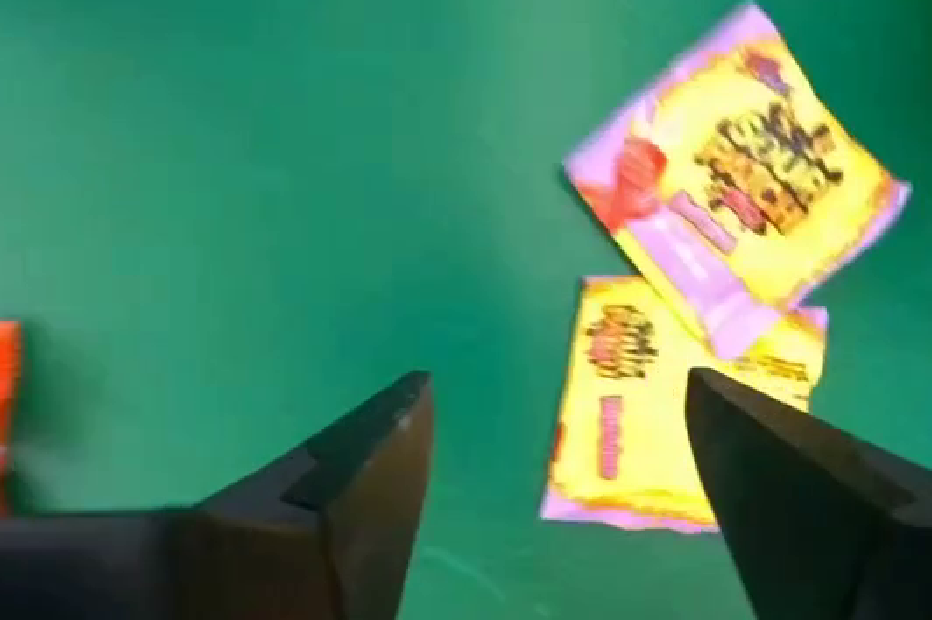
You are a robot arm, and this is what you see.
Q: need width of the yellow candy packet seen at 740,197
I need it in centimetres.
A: Best guess: 7.8 centimetres.
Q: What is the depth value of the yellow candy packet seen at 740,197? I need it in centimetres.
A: Approximately 17.4 centimetres.
